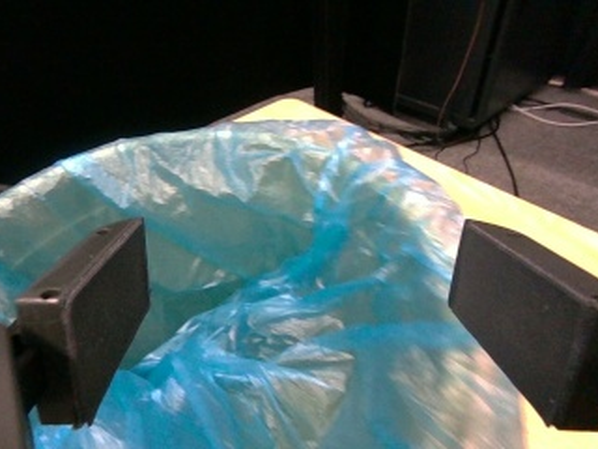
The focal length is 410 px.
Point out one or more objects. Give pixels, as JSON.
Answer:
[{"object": "blue bag", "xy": [284, 281]}]

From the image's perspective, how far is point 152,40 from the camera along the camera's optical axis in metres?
1.139

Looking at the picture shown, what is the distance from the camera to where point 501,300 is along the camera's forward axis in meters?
0.087

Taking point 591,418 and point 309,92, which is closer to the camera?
point 591,418

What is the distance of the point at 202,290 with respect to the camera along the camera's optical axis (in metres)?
0.255

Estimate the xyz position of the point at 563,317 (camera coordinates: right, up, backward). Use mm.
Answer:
(44, -15, -72)

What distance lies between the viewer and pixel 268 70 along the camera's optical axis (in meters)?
1.496

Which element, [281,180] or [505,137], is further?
[505,137]

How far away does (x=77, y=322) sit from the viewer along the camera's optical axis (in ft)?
0.206

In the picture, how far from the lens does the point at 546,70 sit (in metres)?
1.845

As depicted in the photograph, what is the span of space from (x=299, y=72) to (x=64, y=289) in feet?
5.442

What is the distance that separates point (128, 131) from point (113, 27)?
305mm

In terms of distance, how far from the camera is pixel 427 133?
64.87 inches

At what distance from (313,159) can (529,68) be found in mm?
1830

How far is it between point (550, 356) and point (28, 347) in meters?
0.088

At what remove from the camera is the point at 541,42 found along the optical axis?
1643 mm

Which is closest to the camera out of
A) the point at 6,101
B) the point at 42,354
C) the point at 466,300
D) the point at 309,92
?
the point at 42,354

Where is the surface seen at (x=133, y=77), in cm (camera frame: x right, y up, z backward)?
(-48.8, 43.4, -115.3)
